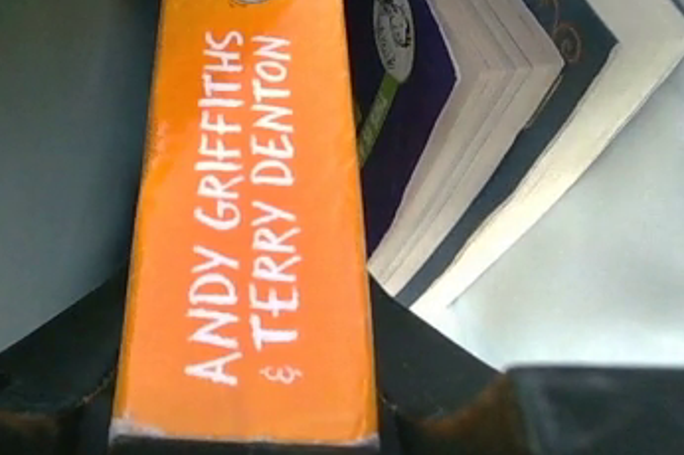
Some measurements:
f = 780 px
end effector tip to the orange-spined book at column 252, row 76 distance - 64 millimeters
